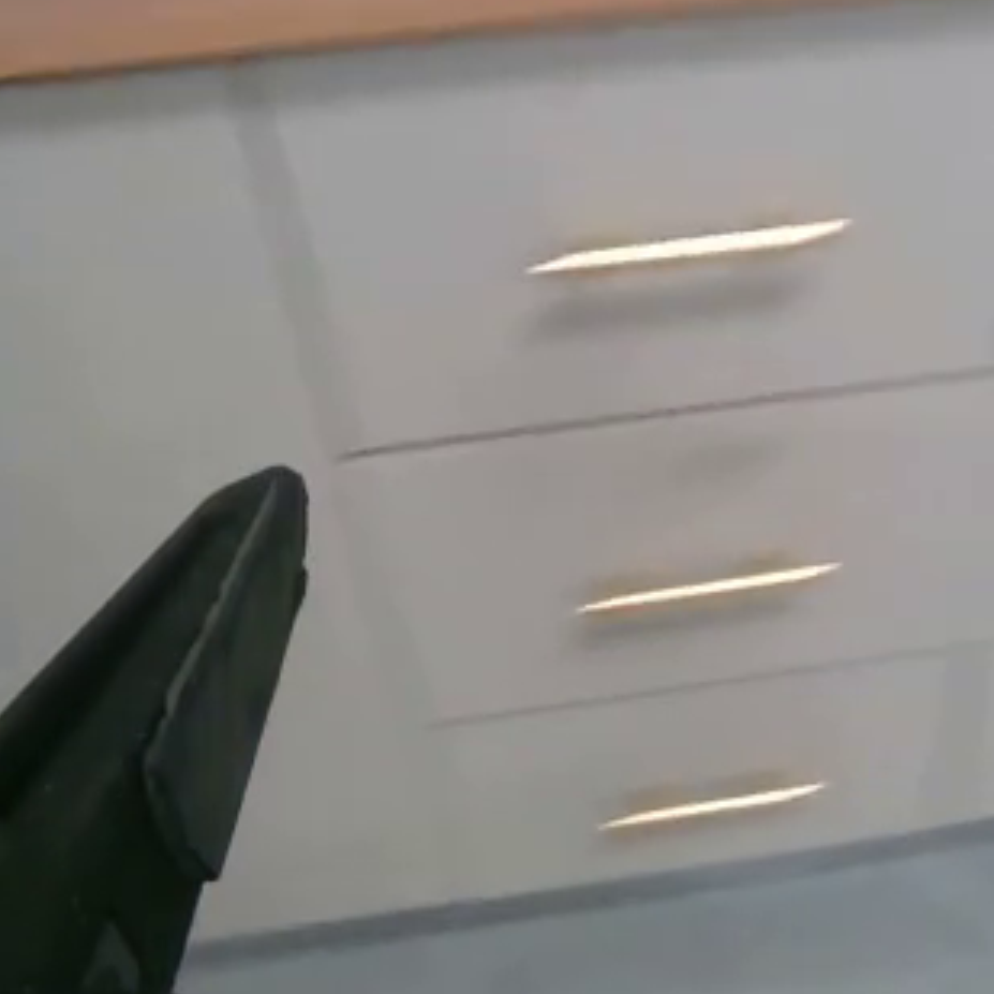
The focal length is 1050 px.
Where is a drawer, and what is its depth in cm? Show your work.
Pixel: (490, 156)
Edge pixels: (652, 29), (687, 404)
Apparent span = sqrt((687 - 652)^2 + (404 - 29)^2) = 377 px
Physical span: about 19.6 cm
Distance from the camera = focal length * physical span / apparent span = 1050 * 19.6 / 377 = 54.6 cm
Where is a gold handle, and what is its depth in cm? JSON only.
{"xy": [735, 242], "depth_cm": 52.6}
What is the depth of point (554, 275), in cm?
53.2
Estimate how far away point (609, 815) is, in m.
0.795
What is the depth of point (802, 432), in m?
0.613
